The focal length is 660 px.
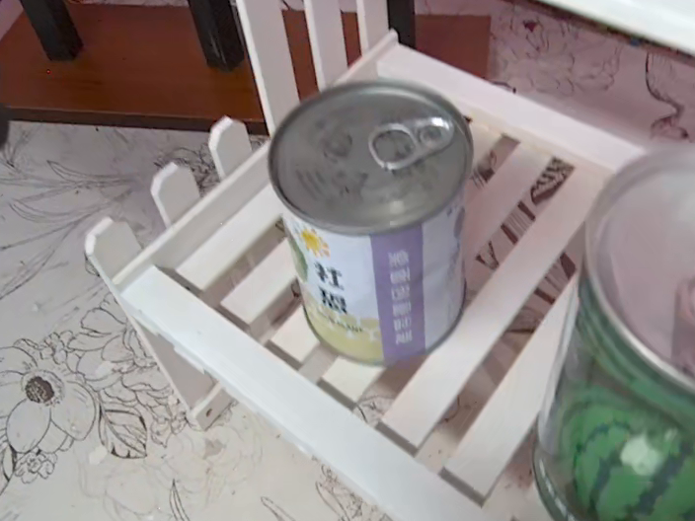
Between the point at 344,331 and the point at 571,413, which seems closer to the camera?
the point at 571,413

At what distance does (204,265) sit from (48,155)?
338 millimetres

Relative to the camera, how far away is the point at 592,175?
0.329 metres

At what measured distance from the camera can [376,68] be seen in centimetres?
38.4

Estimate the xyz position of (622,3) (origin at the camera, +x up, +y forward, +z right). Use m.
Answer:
(0.065, 0.177, 0.075)

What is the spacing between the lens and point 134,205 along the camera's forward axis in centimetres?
54.6

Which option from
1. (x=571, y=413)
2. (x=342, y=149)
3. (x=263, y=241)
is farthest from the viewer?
(x=263, y=241)

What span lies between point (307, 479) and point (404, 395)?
14.9 centimetres

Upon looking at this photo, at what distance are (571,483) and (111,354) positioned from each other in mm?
346

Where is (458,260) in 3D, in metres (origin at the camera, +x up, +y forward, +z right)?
(0.000, 0.256, 0.044)

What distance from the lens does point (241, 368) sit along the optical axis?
0.279 meters

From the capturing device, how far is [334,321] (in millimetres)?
268

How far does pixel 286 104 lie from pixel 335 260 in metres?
0.139

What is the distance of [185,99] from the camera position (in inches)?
23.37

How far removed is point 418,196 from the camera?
0.753ft

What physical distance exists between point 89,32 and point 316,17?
0.414 meters

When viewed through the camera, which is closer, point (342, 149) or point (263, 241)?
point (342, 149)

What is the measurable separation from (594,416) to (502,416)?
0.091m

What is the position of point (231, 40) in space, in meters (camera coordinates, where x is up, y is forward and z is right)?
(0.179, 0.594, -0.099)

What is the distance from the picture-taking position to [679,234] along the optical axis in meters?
0.163

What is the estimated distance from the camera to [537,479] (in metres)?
0.242

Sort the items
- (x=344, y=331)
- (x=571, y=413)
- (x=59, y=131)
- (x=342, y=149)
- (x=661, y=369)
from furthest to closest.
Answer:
(x=59, y=131)
(x=344, y=331)
(x=342, y=149)
(x=571, y=413)
(x=661, y=369)
